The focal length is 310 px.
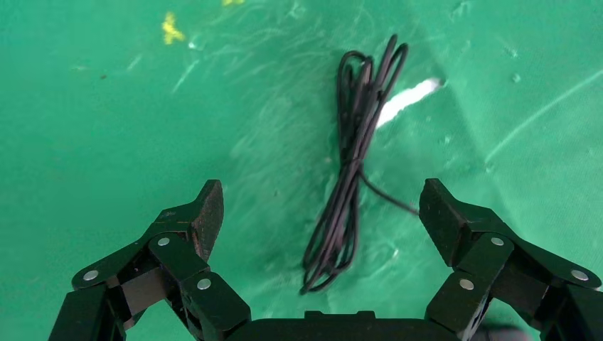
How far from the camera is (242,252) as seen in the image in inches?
7.42

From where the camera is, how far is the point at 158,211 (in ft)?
0.62

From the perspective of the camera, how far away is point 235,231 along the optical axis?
0.19 meters

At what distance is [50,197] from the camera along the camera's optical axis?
0.19m

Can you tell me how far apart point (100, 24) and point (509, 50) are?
24.8 centimetres

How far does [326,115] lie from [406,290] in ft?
0.38

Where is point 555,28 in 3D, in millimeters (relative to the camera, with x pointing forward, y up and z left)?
(186, 88, -153)

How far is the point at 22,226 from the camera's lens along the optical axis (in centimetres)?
19.0

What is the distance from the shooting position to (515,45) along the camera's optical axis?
18.6 cm

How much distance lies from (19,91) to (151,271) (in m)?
0.18

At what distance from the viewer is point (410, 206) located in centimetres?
18.6

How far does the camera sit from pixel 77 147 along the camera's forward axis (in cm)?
18.9

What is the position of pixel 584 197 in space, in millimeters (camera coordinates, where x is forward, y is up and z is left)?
(187, -15, -172)

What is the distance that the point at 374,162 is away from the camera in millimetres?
185

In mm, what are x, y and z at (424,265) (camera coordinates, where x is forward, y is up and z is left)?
(186, -55, -73)

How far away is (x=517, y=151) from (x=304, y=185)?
130 mm

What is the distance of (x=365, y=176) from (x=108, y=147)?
0.16 m

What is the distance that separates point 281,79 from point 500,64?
132mm
